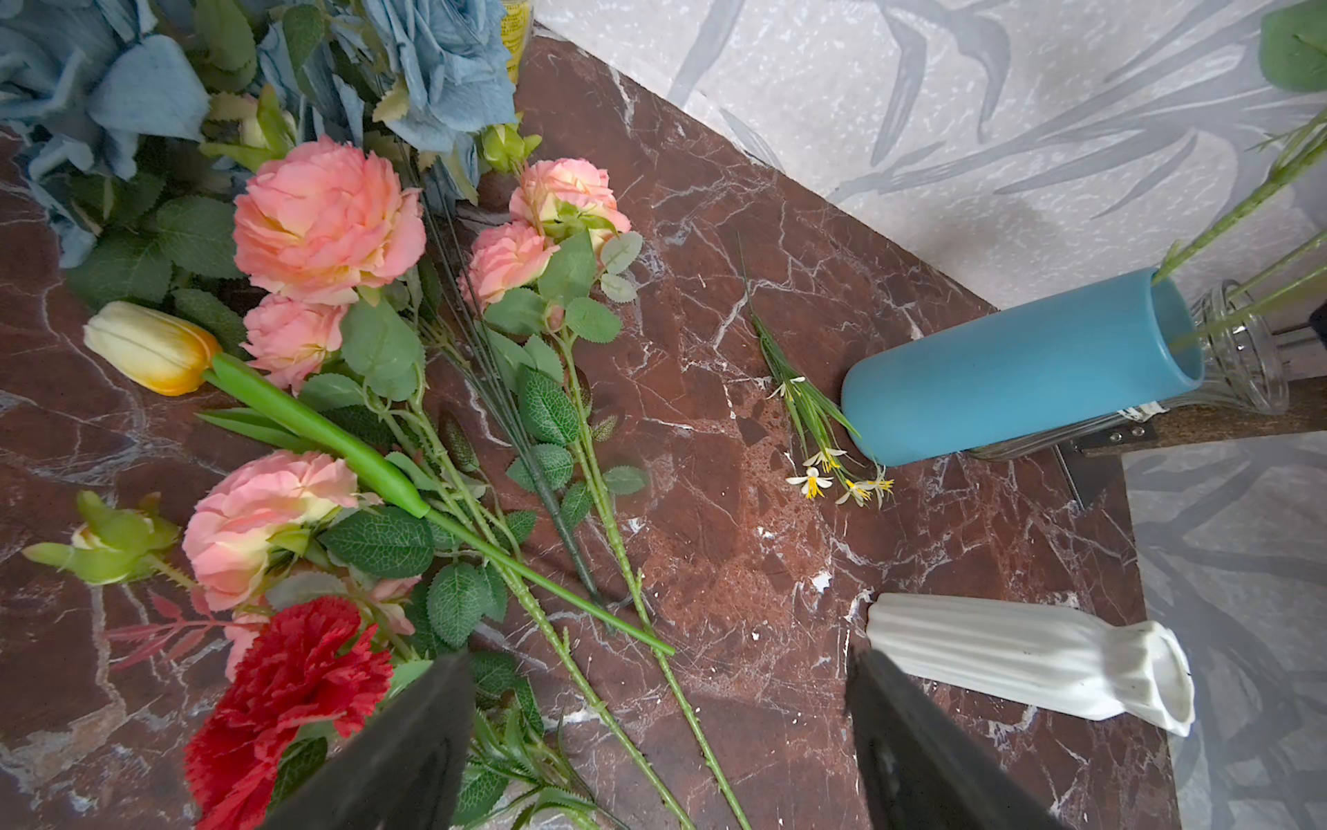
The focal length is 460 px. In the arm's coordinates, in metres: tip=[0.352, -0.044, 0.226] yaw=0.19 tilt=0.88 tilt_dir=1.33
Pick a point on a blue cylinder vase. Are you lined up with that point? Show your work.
Blue cylinder vase: pixel (1066, 358)
Where the gripper would land if lowered vertically: (500, 606)
Offset right in the image: about 0.300 m
Offset up in the image: about 0.135 m
Image right, in the arm's axes = (cos(yaw), sin(yaw)) = (cos(0.19), sin(0.19)) = (0.982, 0.189)
Image up, in the arm's axes = (-sin(yaw), cos(yaw)) = (-0.189, 0.982)
Move = offset right * image right + offset up * image up = 0.300 * (0.982, 0.189) + 0.135 * (-0.189, 0.982) = (0.269, 0.189) m
Target = tip + move = (0.352, -0.044) + (0.269, 0.189) = (0.621, 0.145) m
Distance to move = sqrt(0.269^2 + 0.189^2) = 0.329 m
Lined up (within 0.02 m)? 0.329 >= 0.02, so no
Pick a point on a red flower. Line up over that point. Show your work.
Red flower: pixel (301, 684)
Where the gripper would land if lowered vertically: (500, 606)
Offset right in the image: about -0.079 m
Offset up in the image: about -0.016 m
Image right, in the arm's axes = (cos(yaw), sin(yaw)) = (cos(0.19), sin(0.19)) = (0.982, 0.189)
Image up, in the arm's axes = (-sin(yaw), cos(yaw)) = (-0.189, 0.982)
Move = offset right * image right + offset up * image up = -0.079 * (0.982, 0.189) + (-0.016) * (-0.189, 0.982) = (-0.075, -0.031) m
Target = tip + move = (0.352, -0.044) + (-0.075, -0.031) = (0.277, -0.075) m
Distance to move = sqrt((-0.075)^2 + (-0.031)^2) = 0.081 m
Lined up before moving (within 0.02 m)? 0.081 >= 0.02, so no
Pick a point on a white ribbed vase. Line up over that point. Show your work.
White ribbed vase: pixel (1052, 658)
Where the gripper would land if lowered vertically: (500, 606)
Offset right in the image: about 0.302 m
Offset up in the image: about -0.031 m
Image right, in the arm's axes = (cos(yaw), sin(yaw)) = (cos(0.19), sin(0.19)) = (0.982, 0.189)
Image up, in the arm's axes = (-sin(yaw), cos(yaw)) = (-0.189, 0.982)
Move = offset right * image right + offset up * image up = 0.302 * (0.982, 0.189) + (-0.031) * (-0.189, 0.982) = (0.302, 0.027) m
Target = tip + move = (0.352, -0.044) + (0.302, 0.027) = (0.654, -0.017) m
Distance to move = sqrt(0.302^2 + 0.027^2) = 0.303 m
Lined up before moving (within 0.02 m)? 0.303 >= 0.02, so no
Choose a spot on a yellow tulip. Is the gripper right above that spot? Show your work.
Yellow tulip: pixel (145, 341)
Where the gripper would land if lowered vertically: (500, 606)
Offset right in the image: about -0.167 m
Offset up in the image: about 0.111 m
Image right, in the arm's axes = (cos(yaw), sin(yaw)) = (cos(0.19), sin(0.19)) = (0.982, 0.189)
Image up, in the arm's axes = (-sin(yaw), cos(yaw)) = (-0.189, 0.982)
Move = offset right * image right + offset up * image up = -0.167 * (0.982, 0.189) + 0.111 * (-0.189, 0.982) = (-0.185, 0.077) m
Target = tip + move = (0.352, -0.044) + (-0.185, 0.077) = (0.167, 0.033) m
Distance to move = sqrt((-0.185)^2 + 0.077^2) = 0.200 m
Lined up (within 0.02 m)? 0.200 >= 0.02, so no
